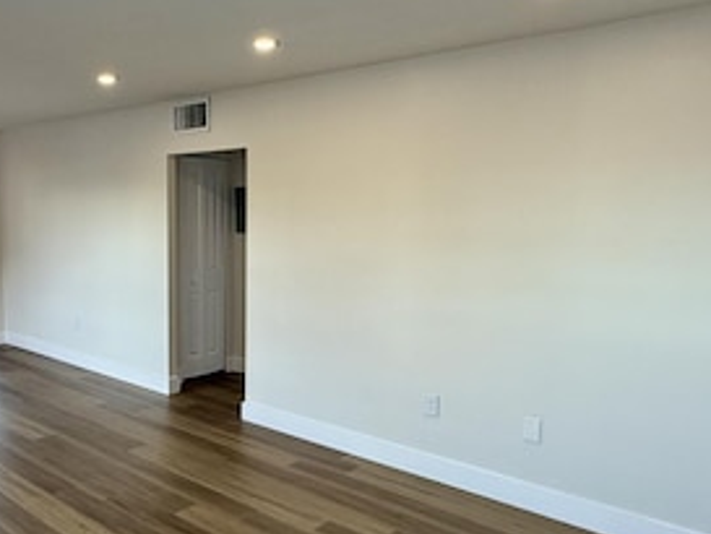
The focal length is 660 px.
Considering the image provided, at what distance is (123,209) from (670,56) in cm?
416

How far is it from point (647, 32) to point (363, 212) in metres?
1.69

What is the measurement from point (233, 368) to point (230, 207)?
159 cm

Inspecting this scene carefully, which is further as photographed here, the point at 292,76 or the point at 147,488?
the point at 292,76

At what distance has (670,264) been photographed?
11.2 ft

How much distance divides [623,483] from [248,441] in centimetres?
225

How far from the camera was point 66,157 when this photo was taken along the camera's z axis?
6.08m

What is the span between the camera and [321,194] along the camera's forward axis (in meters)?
4.43

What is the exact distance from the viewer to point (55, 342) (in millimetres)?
6451

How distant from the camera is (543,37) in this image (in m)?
3.62

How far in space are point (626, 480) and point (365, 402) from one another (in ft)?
4.85

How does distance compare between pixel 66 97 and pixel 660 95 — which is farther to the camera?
pixel 66 97

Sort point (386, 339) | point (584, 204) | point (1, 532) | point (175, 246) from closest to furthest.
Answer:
point (1, 532) → point (584, 204) → point (386, 339) → point (175, 246)

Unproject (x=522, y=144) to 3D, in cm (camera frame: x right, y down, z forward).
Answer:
(81, -64, 372)

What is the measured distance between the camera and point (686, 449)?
3.43m

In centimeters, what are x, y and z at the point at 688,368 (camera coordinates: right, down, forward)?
(145, 47, 341)

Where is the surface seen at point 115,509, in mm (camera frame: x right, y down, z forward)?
(-1311, 1318, 3339)

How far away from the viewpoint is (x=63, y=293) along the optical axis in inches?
248

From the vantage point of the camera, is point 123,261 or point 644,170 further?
point 123,261

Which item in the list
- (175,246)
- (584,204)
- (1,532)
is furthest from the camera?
(175,246)

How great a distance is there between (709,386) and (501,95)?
1.70m

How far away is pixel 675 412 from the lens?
3.45 metres

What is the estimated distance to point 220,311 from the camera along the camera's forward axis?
20.2 feet
